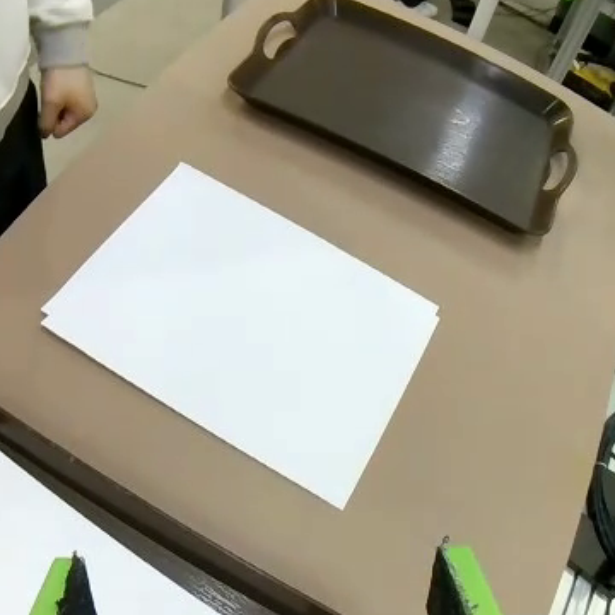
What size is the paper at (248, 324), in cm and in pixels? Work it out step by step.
True span ≈ 30.2 cm
Endpoints: (107, 241), (394, 410)
Span in pixels = sqrt((394 - 107)^2 + (410 - 241)^2) = 333 px
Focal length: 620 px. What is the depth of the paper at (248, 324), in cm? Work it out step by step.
Depth = focal length * true span / span in pixels = 620 * 30.2 / 333 = 56.2 cm
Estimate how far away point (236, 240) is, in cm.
57.3
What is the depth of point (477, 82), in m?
0.723
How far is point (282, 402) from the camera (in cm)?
50.9
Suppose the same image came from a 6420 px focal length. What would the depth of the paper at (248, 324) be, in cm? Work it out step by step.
Depth = focal length * true span / span in pixels = 6420 * 30.2 / 333 = 582.2 cm
